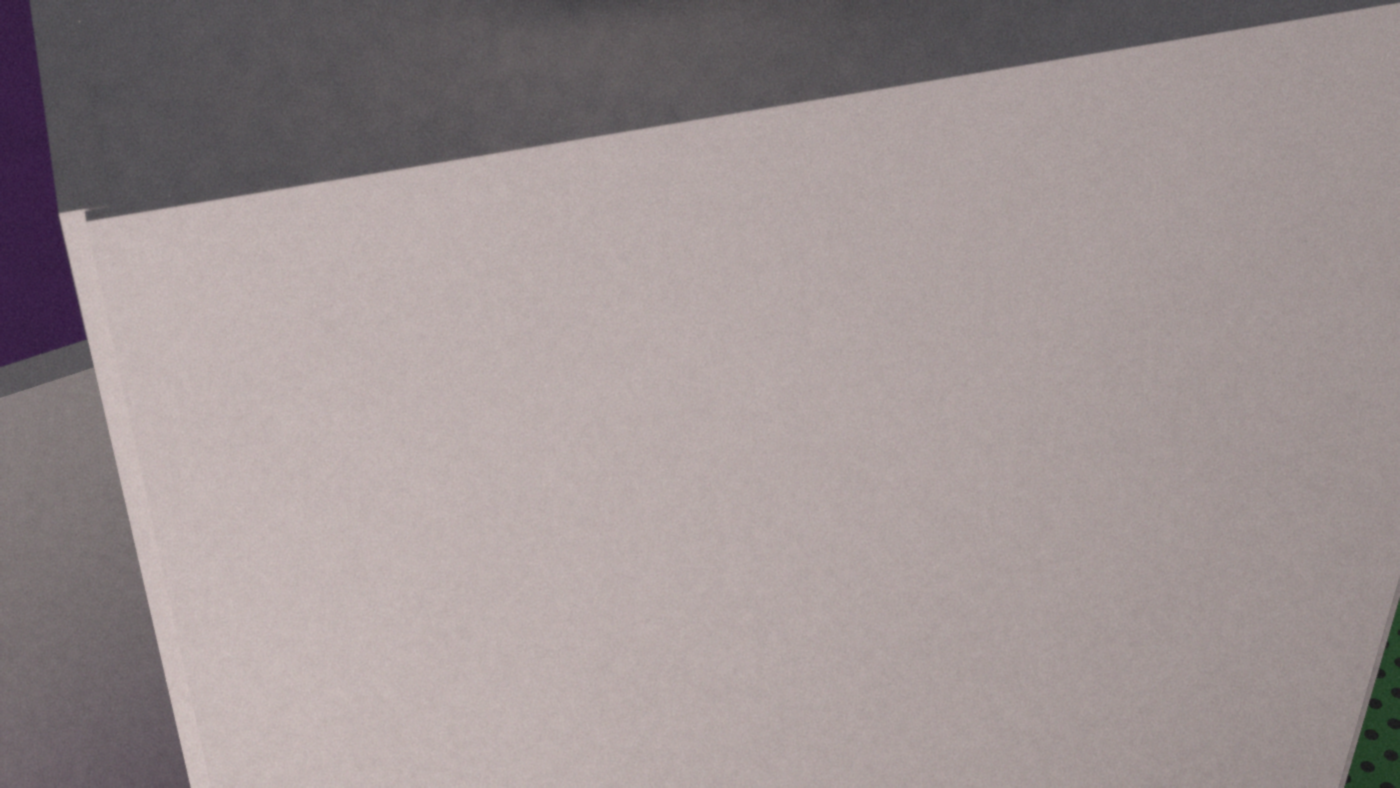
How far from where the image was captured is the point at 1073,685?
66.6cm

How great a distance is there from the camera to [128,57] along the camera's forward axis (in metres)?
0.515

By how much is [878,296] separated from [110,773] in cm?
81.6

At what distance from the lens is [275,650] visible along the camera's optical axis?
568mm

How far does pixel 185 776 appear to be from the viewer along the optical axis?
127.9 cm

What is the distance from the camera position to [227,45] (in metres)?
0.518

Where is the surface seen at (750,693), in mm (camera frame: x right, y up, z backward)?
(13, -79, -629)

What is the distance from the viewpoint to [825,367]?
557mm

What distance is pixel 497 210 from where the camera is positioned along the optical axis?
19.67 inches

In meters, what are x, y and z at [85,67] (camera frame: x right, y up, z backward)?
(-0.132, 0.070, -0.511)

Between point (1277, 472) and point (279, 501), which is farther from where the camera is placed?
point (1277, 472)

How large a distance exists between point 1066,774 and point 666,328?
23.2 cm

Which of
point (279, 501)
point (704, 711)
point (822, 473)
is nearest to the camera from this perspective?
point (279, 501)

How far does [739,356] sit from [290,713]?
0.145 meters

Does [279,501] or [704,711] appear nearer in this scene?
[279,501]

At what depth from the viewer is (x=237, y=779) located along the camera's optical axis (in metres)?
0.595

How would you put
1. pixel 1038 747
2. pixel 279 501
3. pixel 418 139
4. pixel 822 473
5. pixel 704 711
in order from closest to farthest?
pixel 418 139
pixel 279 501
pixel 822 473
pixel 704 711
pixel 1038 747

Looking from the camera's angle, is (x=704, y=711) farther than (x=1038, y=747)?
No

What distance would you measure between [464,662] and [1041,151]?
7.46 inches

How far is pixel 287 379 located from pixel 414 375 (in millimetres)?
28

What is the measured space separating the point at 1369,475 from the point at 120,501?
67.5cm

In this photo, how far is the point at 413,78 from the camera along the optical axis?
50.9 cm

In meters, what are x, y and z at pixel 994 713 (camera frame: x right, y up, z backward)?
(0.082, -0.089, -0.664)
